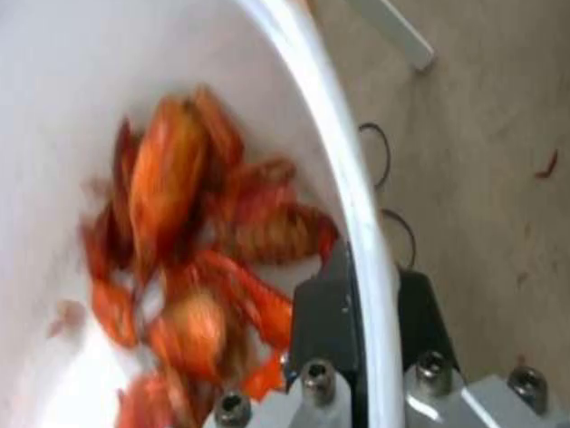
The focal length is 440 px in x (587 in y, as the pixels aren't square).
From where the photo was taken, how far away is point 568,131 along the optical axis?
0.96 metres

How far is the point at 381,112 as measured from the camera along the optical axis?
4.483 feet

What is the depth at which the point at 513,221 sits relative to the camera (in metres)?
1.01

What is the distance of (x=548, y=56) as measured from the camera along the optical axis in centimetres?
102.6

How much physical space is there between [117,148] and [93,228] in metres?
0.03

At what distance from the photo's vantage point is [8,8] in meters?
0.17

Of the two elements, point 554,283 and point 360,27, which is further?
point 360,27

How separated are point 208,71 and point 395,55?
130.1 centimetres

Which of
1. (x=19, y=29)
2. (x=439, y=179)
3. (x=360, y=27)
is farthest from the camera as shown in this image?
(x=360, y=27)

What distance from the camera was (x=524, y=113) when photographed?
3.420 ft

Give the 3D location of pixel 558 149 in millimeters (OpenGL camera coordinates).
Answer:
(623, 111, -970)

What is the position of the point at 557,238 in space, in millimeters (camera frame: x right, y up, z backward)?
(599, -39, -933)

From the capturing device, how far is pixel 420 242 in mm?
1167

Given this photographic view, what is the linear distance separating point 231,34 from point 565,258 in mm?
987

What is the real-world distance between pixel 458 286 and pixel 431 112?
1.269 ft

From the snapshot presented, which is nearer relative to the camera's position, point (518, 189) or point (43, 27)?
point (43, 27)

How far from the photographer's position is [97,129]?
0.660ft

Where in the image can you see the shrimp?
(188, 257)
